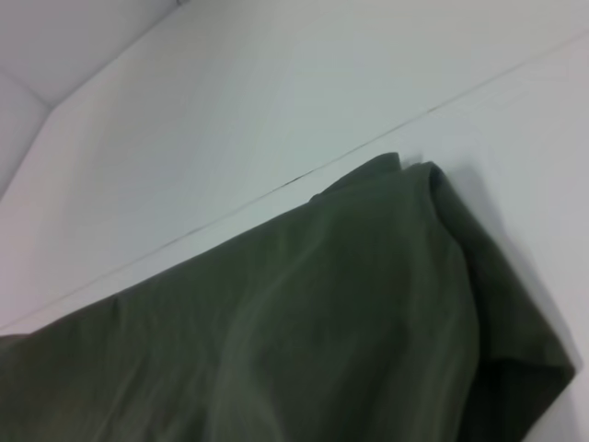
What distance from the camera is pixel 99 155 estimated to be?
79.2 centimetres

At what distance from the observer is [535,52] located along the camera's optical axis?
0.335 metres

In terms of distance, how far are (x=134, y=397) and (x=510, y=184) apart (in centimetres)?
27.7

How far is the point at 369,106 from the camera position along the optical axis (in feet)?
1.368

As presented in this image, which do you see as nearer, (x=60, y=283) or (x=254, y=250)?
(x=254, y=250)

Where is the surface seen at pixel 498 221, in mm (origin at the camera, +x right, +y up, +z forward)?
(100, 1, 281)

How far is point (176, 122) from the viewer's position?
67.0 cm

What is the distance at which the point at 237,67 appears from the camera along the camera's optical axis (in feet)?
2.111

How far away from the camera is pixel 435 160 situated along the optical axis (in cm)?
33.6

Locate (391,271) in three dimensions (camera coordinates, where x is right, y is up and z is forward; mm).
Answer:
(47, -24, 281)

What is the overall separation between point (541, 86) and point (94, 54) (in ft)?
3.128

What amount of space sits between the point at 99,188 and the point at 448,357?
0.574 m

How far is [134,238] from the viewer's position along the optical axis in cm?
55.0

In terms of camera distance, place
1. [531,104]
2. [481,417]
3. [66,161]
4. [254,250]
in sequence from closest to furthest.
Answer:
[481,417] < [531,104] < [254,250] < [66,161]

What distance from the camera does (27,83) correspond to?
1.138m

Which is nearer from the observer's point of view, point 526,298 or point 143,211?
point 526,298

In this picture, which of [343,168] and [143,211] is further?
[143,211]

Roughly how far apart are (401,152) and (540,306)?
149mm

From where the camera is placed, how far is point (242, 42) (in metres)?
0.684

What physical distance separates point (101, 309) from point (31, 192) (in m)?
0.514

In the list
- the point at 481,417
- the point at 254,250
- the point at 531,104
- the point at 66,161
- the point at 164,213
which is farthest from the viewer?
the point at 66,161

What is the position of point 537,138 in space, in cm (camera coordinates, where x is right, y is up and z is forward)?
(12.5, 4.5, 29.6)

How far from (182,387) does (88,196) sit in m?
0.430
